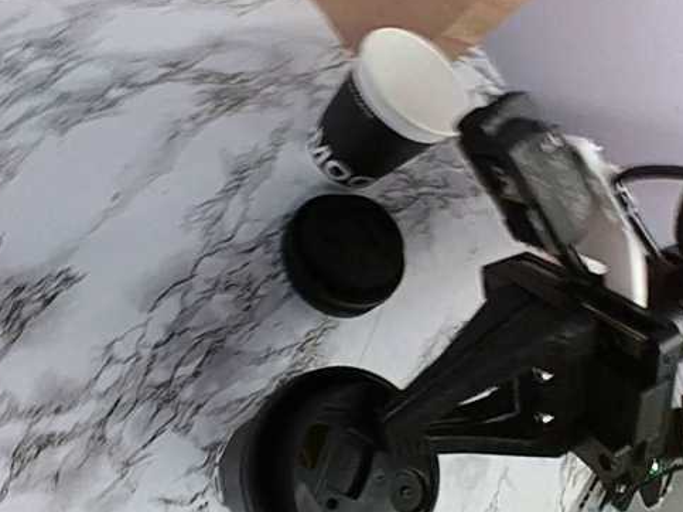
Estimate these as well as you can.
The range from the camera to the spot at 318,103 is 39.9 cm.
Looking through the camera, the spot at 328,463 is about 16.5 cm away.
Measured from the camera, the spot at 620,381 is 14.6 cm away.
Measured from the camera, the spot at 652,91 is 51.0 cm away.
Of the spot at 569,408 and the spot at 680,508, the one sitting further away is the spot at 680,508.
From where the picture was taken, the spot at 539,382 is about 16.4 cm away.
